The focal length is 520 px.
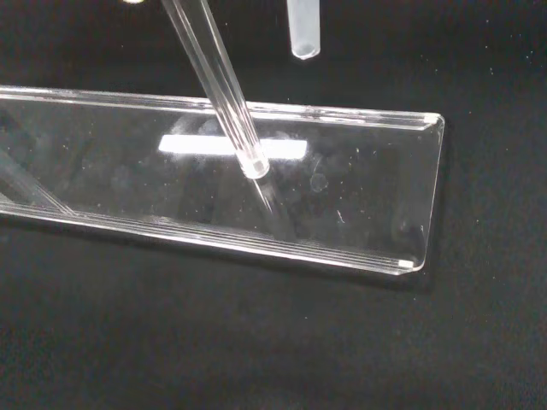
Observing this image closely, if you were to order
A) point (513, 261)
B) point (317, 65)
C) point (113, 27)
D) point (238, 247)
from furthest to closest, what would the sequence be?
point (113, 27) > point (317, 65) > point (238, 247) > point (513, 261)

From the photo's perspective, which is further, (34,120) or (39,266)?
(34,120)

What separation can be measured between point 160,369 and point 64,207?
12.4 centimetres

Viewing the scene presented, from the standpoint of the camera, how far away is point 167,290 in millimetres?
278

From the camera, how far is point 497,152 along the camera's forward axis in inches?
11.04

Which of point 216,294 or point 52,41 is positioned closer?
point 216,294

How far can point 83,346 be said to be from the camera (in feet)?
0.89

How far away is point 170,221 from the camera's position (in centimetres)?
29.8

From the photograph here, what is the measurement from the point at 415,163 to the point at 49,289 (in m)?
0.21

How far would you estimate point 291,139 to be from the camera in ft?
1.01

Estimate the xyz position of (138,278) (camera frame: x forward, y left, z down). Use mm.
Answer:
(286, 75, 39)

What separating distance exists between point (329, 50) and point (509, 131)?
0.12m

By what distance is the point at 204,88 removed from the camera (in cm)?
23.7

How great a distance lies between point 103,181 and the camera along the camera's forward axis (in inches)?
12.73

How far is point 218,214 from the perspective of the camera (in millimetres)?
293

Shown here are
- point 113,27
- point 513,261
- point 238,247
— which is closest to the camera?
point 513,261

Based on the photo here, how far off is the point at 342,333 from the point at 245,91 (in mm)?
172

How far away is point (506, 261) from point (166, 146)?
0.670 feet

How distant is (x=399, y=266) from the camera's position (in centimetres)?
25.7

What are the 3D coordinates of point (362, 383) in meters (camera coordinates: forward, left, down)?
(0.235, -0.039, 0.080)

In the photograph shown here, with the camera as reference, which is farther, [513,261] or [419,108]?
[419,108]

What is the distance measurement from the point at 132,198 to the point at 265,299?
0.11 m

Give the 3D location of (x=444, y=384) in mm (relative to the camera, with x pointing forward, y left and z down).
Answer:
(228, -73, 78)
